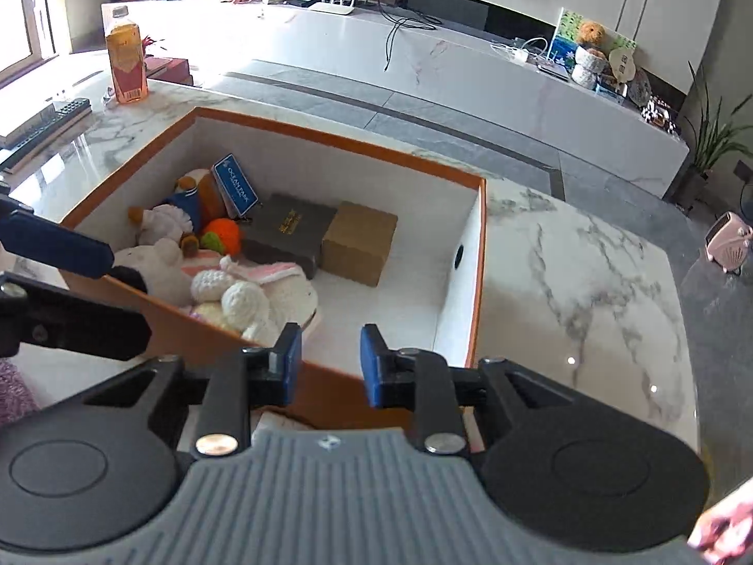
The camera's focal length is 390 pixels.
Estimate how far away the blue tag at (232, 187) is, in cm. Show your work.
Physical size ≈ 6.1 cm
Edges: (218, 161), (247, 213)
Size in pixels = √((247 − 218)² + (213 − 161)²) = 60 px
Distance = focal length × physical size / size in pixels = 390 × 6.1 / 60 = 39.6 cm
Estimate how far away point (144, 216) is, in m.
0.316
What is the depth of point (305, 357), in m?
0.316
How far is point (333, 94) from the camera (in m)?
1.621
